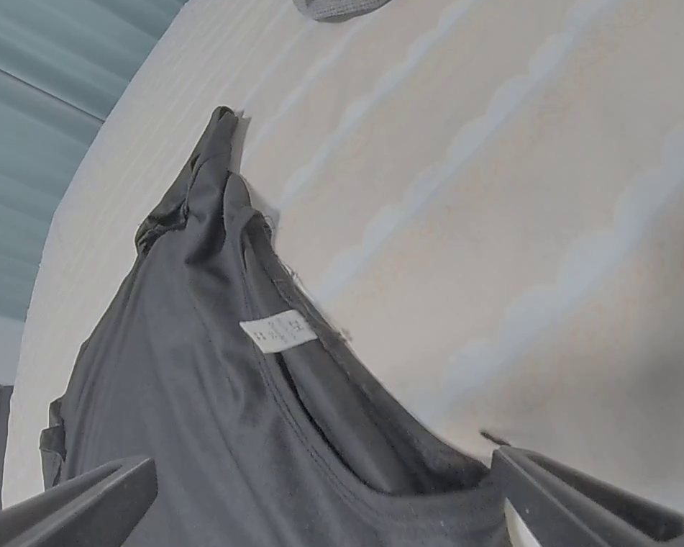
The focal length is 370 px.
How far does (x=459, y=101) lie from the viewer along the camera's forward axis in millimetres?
169

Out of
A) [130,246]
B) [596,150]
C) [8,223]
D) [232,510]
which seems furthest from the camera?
[8,223]

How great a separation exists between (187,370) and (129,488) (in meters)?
0.17

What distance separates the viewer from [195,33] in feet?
1.97

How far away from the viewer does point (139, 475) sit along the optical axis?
0.256 feet

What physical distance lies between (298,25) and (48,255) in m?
1.12

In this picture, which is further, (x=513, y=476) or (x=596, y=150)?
(x=596, y=150)

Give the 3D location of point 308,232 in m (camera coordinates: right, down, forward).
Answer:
(-0.018, -0.023, 0.207)

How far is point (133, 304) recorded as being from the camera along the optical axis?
0.33 metres

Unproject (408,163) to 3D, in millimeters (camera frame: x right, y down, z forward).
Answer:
(33, -53, 178)

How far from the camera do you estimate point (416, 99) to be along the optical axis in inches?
7.35

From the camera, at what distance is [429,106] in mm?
180

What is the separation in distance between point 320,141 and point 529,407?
0.610ft

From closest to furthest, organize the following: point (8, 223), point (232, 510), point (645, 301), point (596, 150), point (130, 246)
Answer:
point (645, 301) < point (596, 150) < point (232, 510) < point (130, 246) < point (8, 223)

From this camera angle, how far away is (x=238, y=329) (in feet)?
0.69

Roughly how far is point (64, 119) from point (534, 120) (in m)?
1.77

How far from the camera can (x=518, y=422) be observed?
0.375ft

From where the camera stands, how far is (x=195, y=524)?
18.8cm

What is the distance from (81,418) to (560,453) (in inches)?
17.44

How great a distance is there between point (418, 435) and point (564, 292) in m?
0.07

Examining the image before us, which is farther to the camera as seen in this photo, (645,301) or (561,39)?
(561,39)

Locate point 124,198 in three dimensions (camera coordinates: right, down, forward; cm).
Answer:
(-32.0, -11.2, 49.1)

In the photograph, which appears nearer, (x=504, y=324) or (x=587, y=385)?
(x=587, y=385)
